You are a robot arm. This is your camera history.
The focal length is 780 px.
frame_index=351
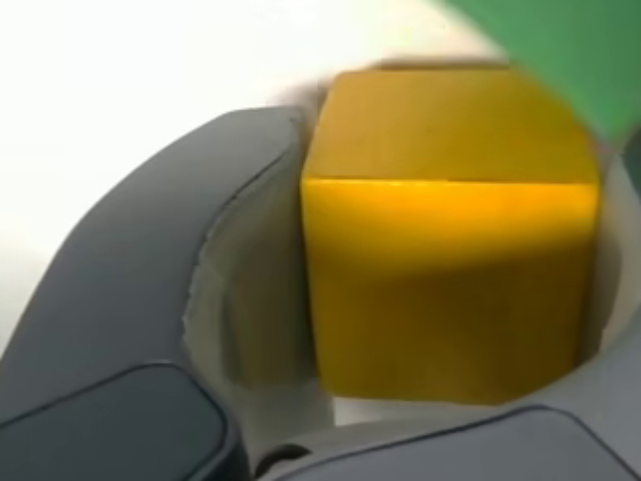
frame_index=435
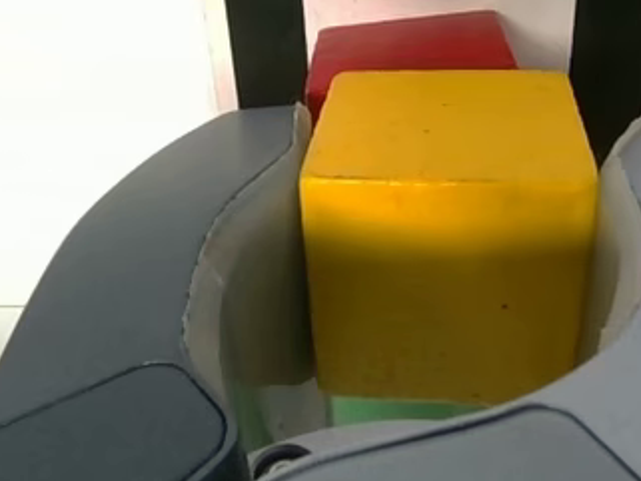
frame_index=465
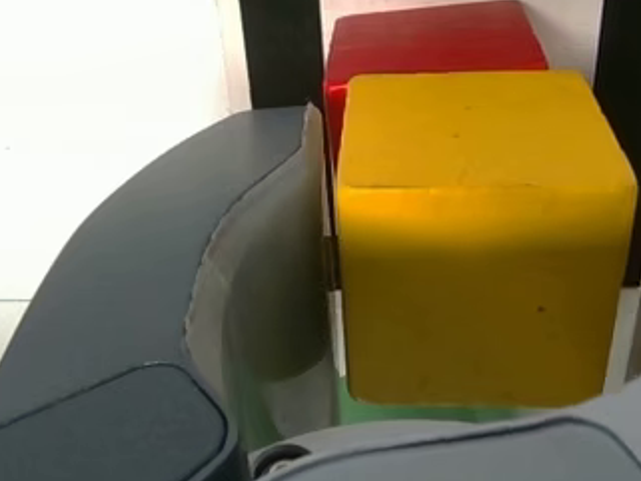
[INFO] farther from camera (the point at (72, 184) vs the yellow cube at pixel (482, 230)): point at (72, 184)
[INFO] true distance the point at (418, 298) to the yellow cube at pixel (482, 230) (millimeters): 14
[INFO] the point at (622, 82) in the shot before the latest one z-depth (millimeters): 182
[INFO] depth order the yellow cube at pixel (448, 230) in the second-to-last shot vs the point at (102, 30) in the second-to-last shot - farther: point at (102, 30) in the second-to-last shot
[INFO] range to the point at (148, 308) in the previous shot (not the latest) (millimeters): 83
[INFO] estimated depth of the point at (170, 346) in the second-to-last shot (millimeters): 79
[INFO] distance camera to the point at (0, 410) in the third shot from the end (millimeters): 75
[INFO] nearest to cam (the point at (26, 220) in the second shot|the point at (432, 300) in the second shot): point at (432, 300) in the second shot
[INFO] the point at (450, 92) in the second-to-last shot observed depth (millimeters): 120
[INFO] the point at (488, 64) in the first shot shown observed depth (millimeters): 151
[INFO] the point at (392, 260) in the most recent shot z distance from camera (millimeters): 107
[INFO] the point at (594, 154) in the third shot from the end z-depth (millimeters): 108
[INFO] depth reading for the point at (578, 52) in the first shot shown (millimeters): 104
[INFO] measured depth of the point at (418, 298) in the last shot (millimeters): 109
